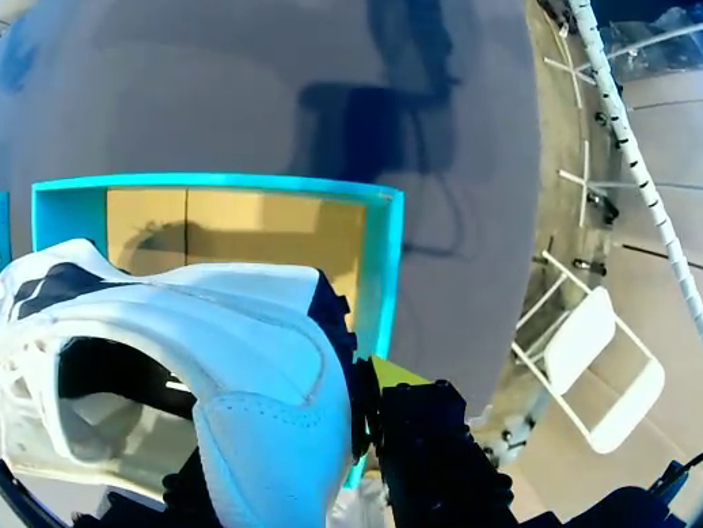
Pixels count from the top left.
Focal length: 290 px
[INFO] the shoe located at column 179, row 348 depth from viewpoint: 66 millimetres
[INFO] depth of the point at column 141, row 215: 293 millimetres
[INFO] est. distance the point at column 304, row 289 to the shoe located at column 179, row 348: 57 millimetres
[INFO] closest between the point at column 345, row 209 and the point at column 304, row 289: The point at column 304, row 289
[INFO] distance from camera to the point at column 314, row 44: 267 millimetres
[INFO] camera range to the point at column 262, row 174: 300 millimetres
